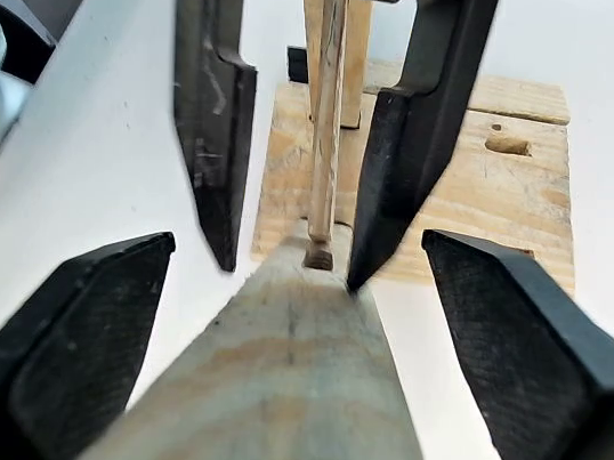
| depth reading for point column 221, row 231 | 3.6 in |
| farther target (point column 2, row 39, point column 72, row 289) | Point column 2, row 39 |
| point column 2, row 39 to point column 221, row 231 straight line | 10.4 in |
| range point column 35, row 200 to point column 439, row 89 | 11.8 in |
